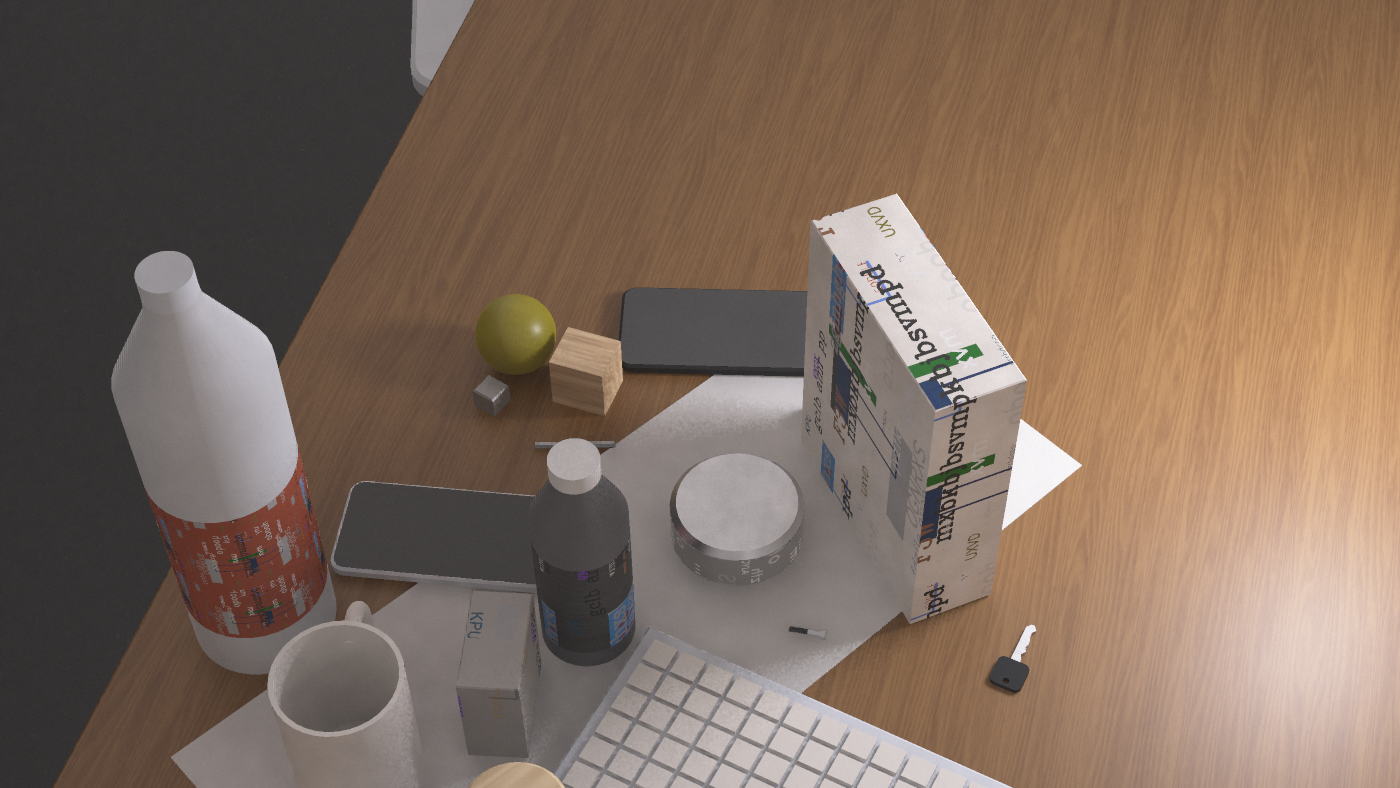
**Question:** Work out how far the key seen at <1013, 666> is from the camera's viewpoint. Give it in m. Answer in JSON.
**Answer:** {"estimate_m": 1.3}

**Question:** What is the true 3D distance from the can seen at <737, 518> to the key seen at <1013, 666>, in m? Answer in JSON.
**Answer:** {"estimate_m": 0.2}

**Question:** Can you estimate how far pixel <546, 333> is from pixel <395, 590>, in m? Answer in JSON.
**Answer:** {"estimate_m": 0.2}

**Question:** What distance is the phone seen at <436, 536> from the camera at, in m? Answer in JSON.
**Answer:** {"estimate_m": 1.3}

